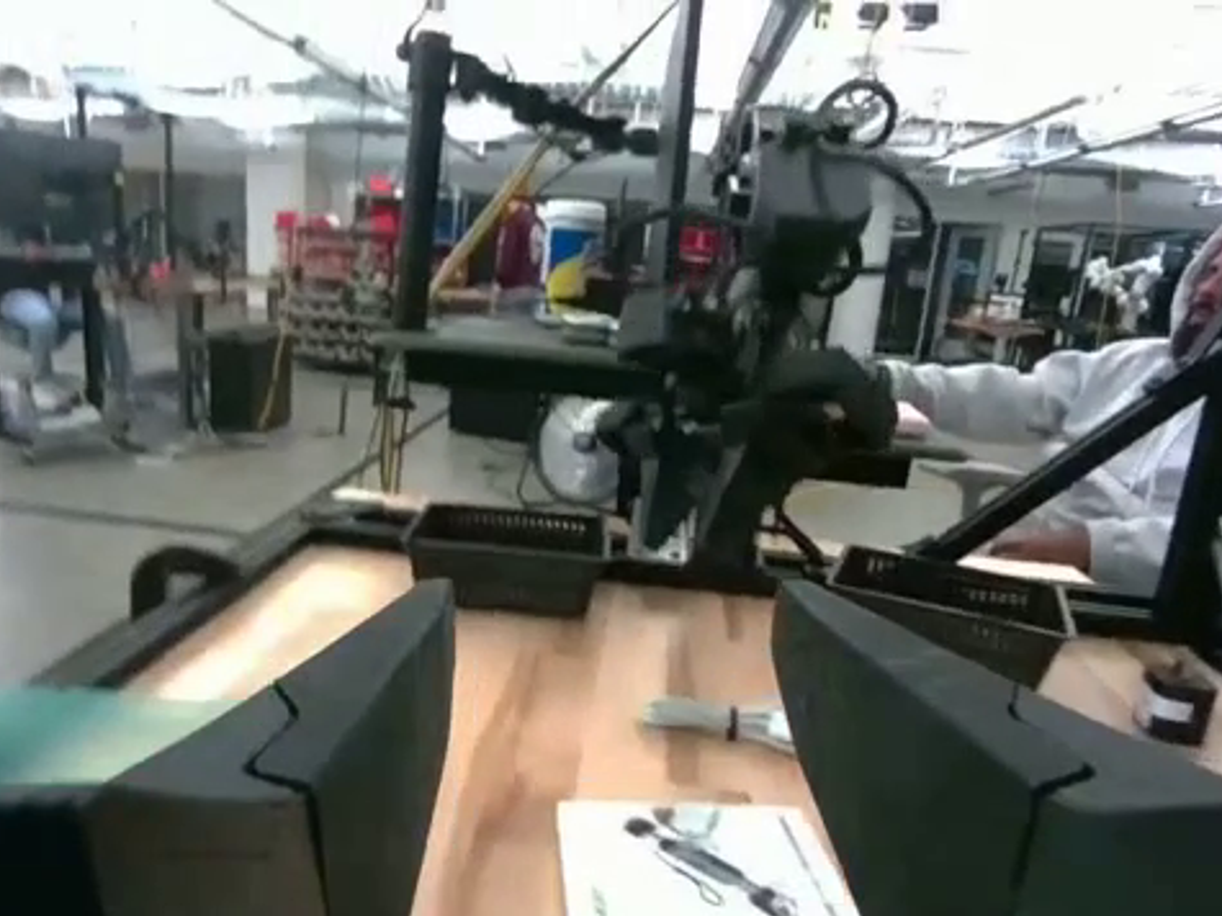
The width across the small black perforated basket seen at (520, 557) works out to 14 cm.
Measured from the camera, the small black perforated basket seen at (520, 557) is 61 cm away.
